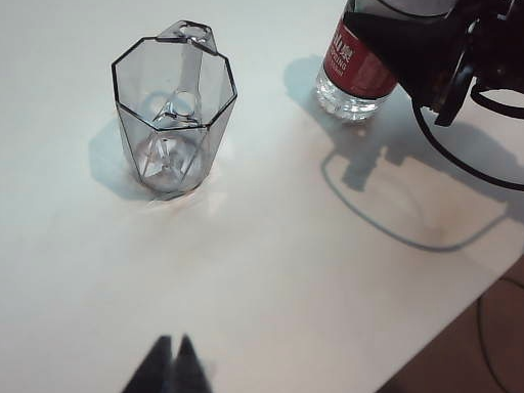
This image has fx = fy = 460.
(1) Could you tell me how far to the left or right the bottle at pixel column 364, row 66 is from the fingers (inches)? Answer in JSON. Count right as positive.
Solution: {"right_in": 4.8}
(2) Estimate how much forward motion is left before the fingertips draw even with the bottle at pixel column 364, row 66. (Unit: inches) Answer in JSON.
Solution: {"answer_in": 11.8}
